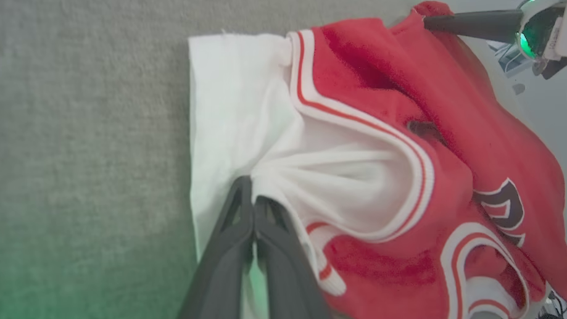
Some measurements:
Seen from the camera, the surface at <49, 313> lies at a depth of 7.0 centimetres.
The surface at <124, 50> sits 10.4 centimetres from the camera.
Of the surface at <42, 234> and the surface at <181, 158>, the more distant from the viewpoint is the surface at <181, 158>.
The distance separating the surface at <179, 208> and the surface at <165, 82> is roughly 4.8 centimetres.
